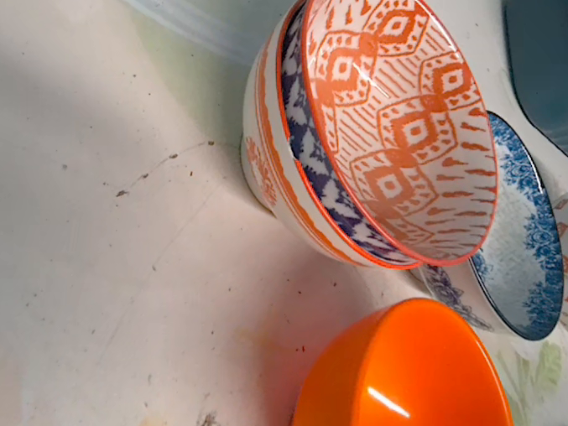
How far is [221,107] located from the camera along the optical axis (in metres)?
0.258

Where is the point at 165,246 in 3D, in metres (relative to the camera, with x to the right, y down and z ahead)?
(-0.048, 0.012, 0.222)

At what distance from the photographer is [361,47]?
265 mm

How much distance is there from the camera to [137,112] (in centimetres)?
22.4

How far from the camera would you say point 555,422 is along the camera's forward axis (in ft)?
1.418

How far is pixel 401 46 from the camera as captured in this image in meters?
0.265

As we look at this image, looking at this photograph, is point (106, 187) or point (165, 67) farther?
point (165, 67)

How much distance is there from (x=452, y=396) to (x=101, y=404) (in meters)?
0.158

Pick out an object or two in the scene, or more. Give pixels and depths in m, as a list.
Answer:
- orange-white patterned bowl (399, 122): 0.279 m

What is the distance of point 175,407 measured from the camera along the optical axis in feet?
0.700

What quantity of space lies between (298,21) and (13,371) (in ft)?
0.475

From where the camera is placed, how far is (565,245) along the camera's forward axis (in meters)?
0.401

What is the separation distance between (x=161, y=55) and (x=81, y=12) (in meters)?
0.038

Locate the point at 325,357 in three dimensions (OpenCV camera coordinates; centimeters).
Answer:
(1.5, 5.2, 23.1)

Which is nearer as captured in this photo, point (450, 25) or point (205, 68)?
point (205, 68)

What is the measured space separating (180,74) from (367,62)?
9.1 cm

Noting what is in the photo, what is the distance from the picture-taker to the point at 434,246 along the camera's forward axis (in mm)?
231

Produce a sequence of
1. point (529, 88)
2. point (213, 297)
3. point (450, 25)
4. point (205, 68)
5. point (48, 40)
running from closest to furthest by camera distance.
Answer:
point (48, 40) → point (213, 297) → point (205, 68) → point (450, 25) → point (529, 88)
